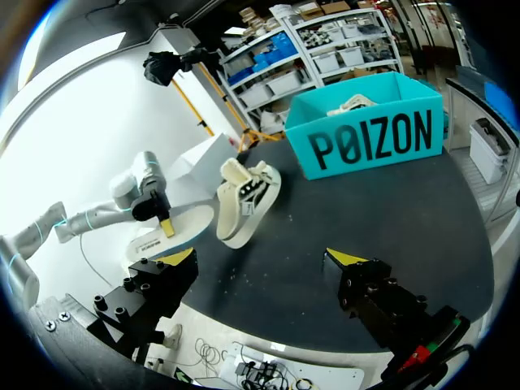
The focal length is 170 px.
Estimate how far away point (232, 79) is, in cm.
206.2
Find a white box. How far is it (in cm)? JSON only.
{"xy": [286, 83], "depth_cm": 186.5}
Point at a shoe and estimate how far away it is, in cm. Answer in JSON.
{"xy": [249, 191], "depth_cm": 41.6}
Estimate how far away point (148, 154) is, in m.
0.505
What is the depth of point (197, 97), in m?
2.087
